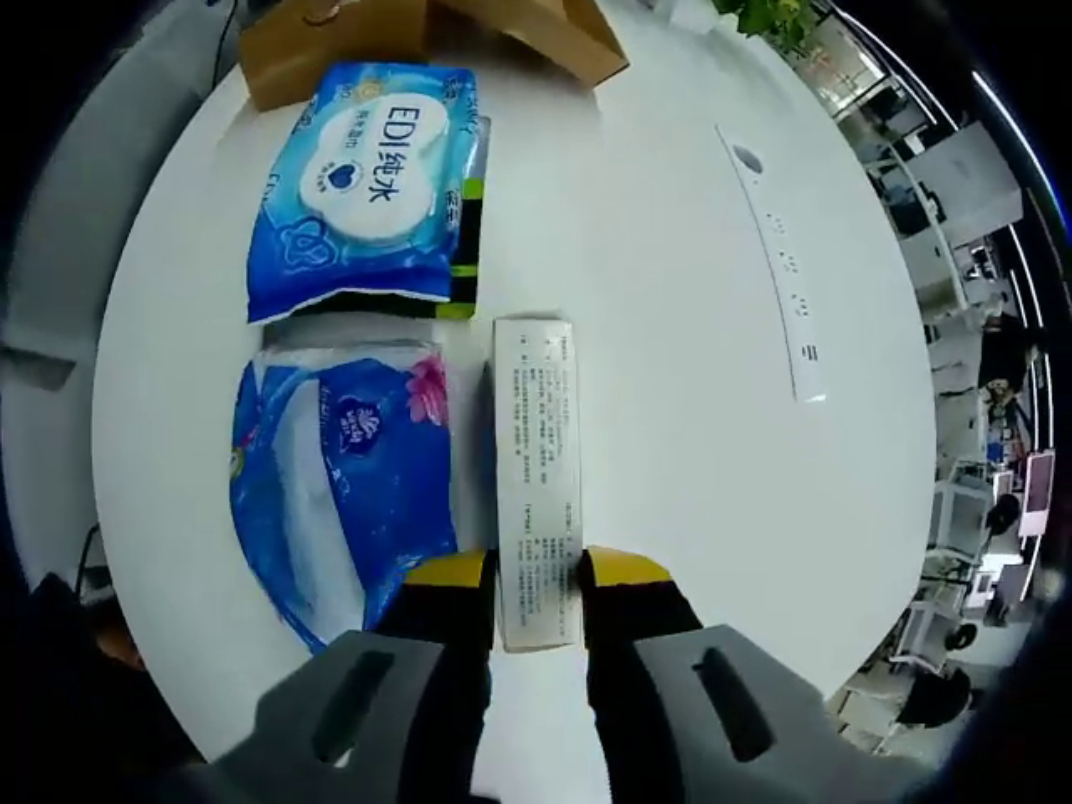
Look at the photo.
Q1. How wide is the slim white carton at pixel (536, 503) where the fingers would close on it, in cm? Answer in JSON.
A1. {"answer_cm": 2.7}

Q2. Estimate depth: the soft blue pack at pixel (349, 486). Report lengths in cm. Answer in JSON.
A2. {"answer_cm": 9.8}

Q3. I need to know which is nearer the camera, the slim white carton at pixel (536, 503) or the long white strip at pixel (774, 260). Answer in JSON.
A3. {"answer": "slim white carton"}

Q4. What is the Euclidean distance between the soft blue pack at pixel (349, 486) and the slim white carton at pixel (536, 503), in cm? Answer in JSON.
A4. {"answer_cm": 6.1}

